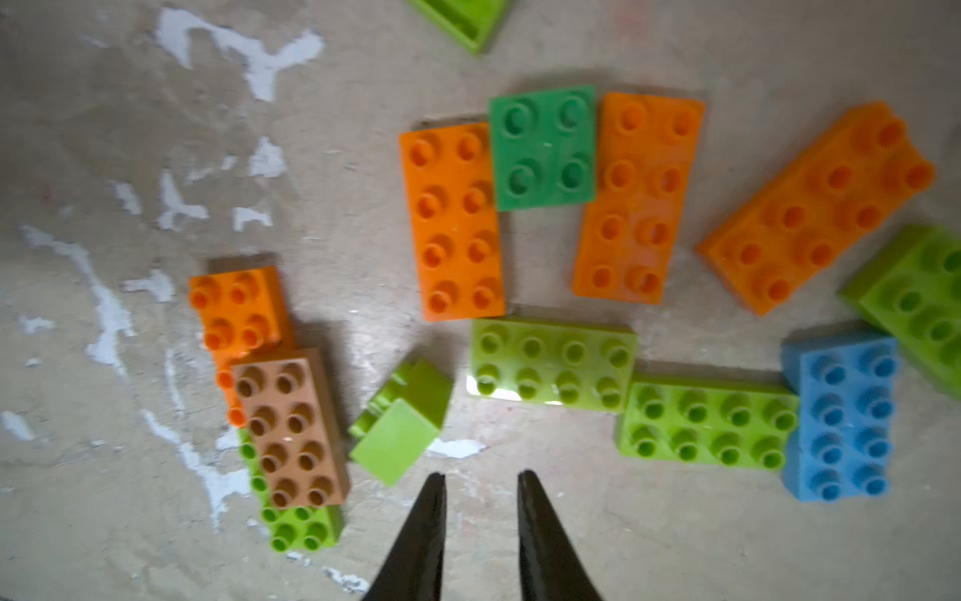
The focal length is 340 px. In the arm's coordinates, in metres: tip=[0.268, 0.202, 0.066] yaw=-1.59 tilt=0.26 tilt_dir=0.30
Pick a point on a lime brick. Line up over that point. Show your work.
Lime brick: pixel (688, 420)
Spot straight below the gripper: (489, 405)
Gap right in the picture ~ 0.077 m
Gap up in the picture ~ -0.001 m
Picture right, in the arm's axes = (cos(yaw), sin(yaw)) = (cos(-1.59), sin(-1.59)) = (-0.019, -1.000)
Picture up, in the arm's axes = (-sin(yaw), cos(yaw)) = (1.000, -0.019)
Move = gap right * picture right + gap up * picture up = 0.077 * (-0.019, -1.000) + (-0.001) * (1.000, -0.019) = (-0.002, -0.077) m
New position = tip + move = (0.268, 0.202) + (-0.002, -0.077) = (0.266, 0.125) m
Length of the move = sqrt((-0.002)**2 + (-0.077)**2) = 0.077 m
Already lined up (within 0.02 m)? 0.077 >= 0.02, so no
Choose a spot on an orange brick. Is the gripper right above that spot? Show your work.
Orange brick: pixel (862, 170)
Spot straight below the gripper: (489, 405)
Gap right in the picture ~ 0.117 m
Gap up in the picture ~ 0.085 m
Picture right, in the arm's axes = (cos(yaw), sin(yaw)) = (cos(-1.59), sin(-1.59)) = (-0.019, -1.000)
Picture up, in the arm's axes = (-sin(yaw), cos(yaw)) = (1.000, -0.019)
Move = gap right * picture right + gap up * picture up = 0.117 * (-0.019, -1.000) + 0.085 * (1.000, -0.019) = (0.083, -0.119) m
New position = tip + move = (0.268, 0.202) + (0.083, -0.119) = (0.351, 0.083) m
Length of the move = sqrt(0.083**2 + (-0.119)**2) = 0.145 m
Lined up (within 0.02 m)? 0.145 >= 0.02, so no
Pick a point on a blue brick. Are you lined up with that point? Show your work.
Blue brick: pixel (839, 370)
Spot straight below the gripper: (489, 405)
Gap right in the picture ~ 0.129 m
Gap up in the picture ~ 0.020 m
Picture right, in the arm's axes = (cos(yaw), sin(yaw)) = (cos(-1.59), sin(-1.59)) = (-0.019, -1.000)
Picture up, in the arm's axes = (-sin(yaw), cos(yaw)) = (1.000, -0.019)
Move = gap right * picture right + gap up * picture up = 0.129 * (-0.019, -1.000) + 0.020 * (1.000, -0.019) = (0.018, -0.129) m
New position = tip + move = (0.268, 0.202) + (0.018, -0.129) = (0.286, 0.073) m
Length of the move = sqrt(0.018**2 + (-0.129)**2) = 0.130 m
Lined up (within 0.02 m)? 0.130 >= 0.02, so no
